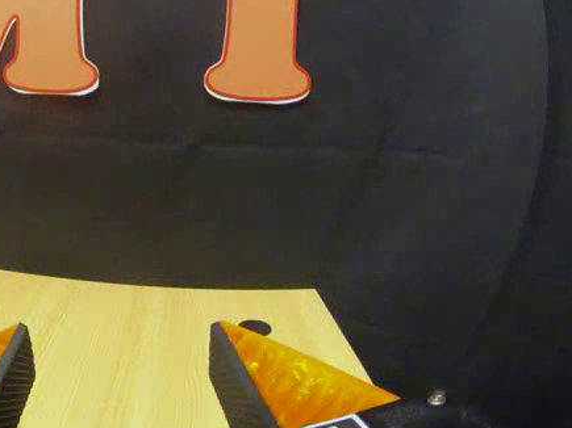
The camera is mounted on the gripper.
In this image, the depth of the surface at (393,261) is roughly 73.7 centimetres.
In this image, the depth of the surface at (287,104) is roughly 58.0 centimetres.
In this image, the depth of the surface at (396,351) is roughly 83.3 centimetres.
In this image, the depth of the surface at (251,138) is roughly 59.2 centimetres.
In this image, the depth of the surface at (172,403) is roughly 44.0 centimetres.
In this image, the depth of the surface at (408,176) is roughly 67.2 centimetres.
